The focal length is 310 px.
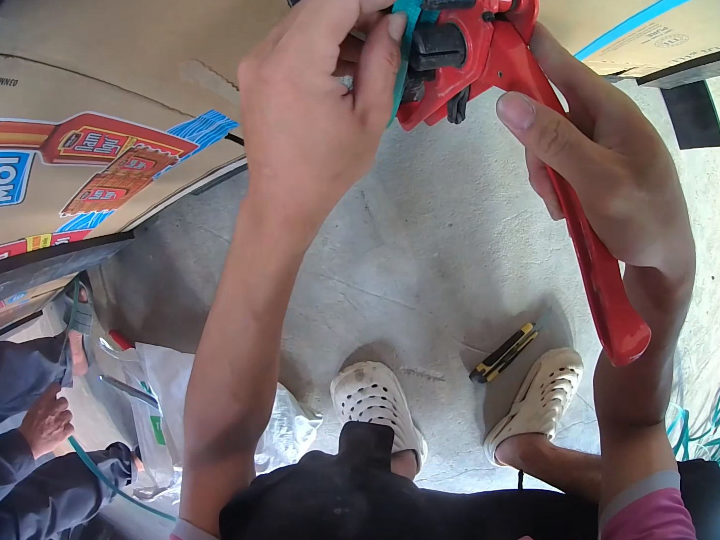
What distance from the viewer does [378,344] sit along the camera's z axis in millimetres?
494

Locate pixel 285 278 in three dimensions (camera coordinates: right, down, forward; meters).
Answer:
(-0.043, 0.005, 0.175)

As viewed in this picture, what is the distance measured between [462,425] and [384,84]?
0.583 meters

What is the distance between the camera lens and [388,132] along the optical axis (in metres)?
0.439

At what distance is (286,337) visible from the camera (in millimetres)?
497

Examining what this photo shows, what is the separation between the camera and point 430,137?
42.9 centimetres

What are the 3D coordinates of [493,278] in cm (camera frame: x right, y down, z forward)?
(21.4, 1.2, 46.1)

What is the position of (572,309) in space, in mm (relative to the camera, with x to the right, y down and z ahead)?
(392, 71, 464)

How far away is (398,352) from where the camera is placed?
1.622 feet

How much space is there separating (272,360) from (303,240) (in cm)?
10.6

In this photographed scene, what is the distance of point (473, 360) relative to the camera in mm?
487

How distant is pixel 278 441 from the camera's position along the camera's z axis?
47.5 centimetres

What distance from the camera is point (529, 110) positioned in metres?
0.107

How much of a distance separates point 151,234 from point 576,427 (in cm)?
101.0

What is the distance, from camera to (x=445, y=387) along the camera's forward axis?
1.637 ft
